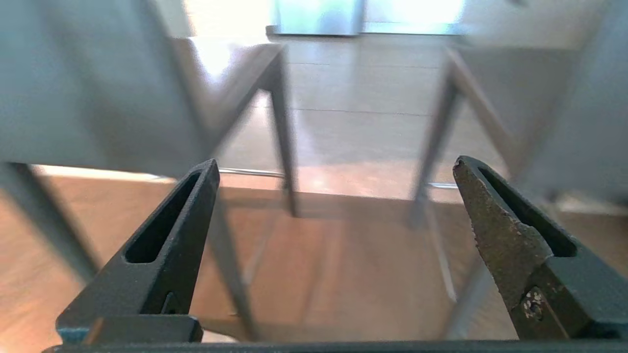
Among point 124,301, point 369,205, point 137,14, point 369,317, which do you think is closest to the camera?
point 124,301

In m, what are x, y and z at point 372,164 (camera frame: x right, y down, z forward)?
(0.225, -0.051, 1.287)

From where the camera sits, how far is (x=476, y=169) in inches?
4.40

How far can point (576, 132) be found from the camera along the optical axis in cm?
33.5

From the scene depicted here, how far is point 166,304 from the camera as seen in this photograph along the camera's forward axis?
77mm

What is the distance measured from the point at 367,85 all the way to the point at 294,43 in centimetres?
85.1

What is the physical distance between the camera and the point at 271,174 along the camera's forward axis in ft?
4.074

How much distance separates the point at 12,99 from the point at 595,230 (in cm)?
142.8

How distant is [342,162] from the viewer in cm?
130.1

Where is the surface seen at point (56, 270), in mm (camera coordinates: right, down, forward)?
(-783, 280, 929)

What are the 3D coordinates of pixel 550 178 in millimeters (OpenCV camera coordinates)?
(281, 2, 377)

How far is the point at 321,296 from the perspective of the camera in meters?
0.866

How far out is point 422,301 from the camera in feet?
2.791

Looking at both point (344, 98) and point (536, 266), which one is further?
point (344, 98)

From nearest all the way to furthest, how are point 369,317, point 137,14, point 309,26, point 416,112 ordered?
point 137,14 < point 369,317 < point 416,112 < point 309,26

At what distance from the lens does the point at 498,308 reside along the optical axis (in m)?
0.834

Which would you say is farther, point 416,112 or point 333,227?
point 416,112

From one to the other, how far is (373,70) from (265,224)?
1340mm

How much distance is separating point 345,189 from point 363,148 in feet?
0.897

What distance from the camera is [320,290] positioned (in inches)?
34.68

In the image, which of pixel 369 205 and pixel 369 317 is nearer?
pixel 369 317

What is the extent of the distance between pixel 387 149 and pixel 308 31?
1548 mm

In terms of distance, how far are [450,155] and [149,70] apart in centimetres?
126.1
